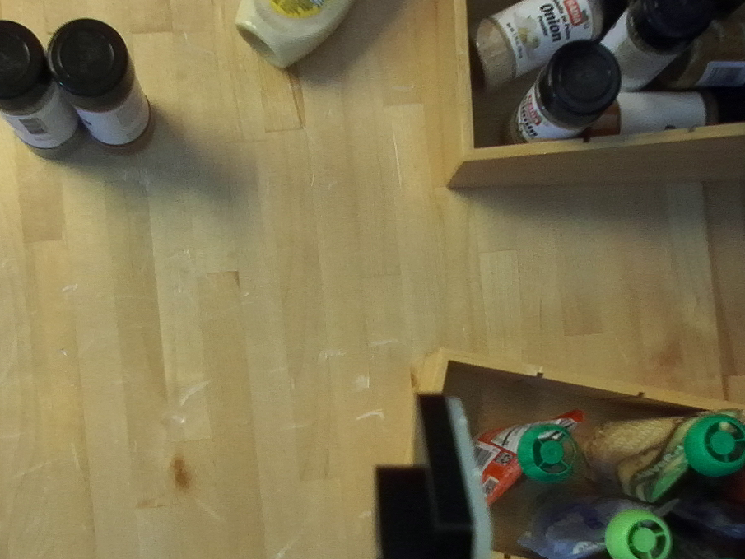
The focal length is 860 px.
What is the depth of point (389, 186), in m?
0.606
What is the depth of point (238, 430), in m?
0.593
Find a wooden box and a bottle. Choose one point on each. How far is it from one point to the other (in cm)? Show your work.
Wooden box: at (514, 393), depth ≈ 60.5 cm
Bottle: at (86, 51), depth ≈ 47.9 cm
Gap in the image plane ≈ 32.2 cm
Depth gap = 60.5 − 47.9 = 12.6 cm
Straight-line distance = √(gap in the image plane² + depth gap²) = √(32.2² + 12.6²) = 34.6 cm
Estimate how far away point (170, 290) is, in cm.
59.1
